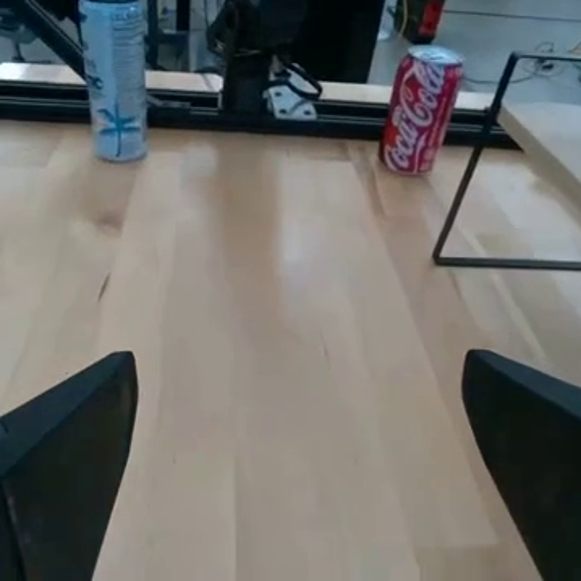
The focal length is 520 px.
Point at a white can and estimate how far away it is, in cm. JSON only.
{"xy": [114, 60], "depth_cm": 48.4}
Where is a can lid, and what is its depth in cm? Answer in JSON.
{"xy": [434, 54], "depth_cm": 51.1}
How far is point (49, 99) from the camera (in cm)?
62.6
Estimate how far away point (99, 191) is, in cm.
50.9
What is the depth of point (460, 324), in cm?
40.2
